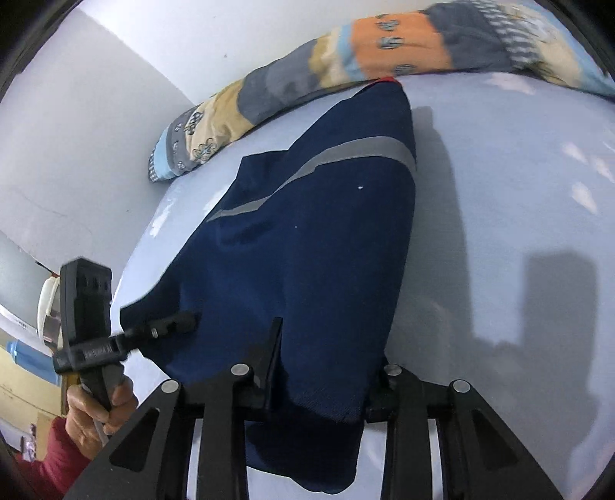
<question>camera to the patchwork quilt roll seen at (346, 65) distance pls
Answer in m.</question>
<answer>Somewhere near 0.326 m.</answer>
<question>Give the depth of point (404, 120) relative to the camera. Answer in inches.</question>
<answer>Estimated at 6.5 in.</answer>
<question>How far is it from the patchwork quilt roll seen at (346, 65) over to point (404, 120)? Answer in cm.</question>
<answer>Roughly 29.8 cm in a straight line.</answer>
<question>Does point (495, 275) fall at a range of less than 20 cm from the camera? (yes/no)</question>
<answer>Yes.</answer>
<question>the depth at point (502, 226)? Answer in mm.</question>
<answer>Roughly 144 mm from the viewpoint.</answer>
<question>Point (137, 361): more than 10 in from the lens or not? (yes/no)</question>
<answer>Yes.</answer>
